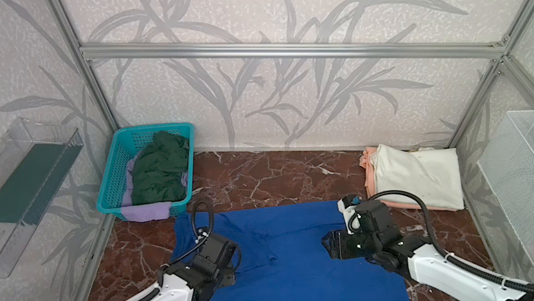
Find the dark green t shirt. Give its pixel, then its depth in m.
(159, 169), 1.087 m
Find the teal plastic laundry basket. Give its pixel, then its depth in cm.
(125, 141), 117.7 cm
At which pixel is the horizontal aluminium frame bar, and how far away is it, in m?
(468, 50), 0.966 m
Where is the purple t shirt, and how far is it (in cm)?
(142, 212), 94.5 cm
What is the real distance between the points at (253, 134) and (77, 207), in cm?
60.6
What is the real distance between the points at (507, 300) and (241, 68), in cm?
87.5
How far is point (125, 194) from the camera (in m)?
1.086
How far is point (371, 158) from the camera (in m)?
1.152
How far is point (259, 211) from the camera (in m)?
1.070
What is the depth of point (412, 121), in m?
1.206
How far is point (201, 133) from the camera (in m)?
1.224
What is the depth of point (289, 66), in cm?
103.8
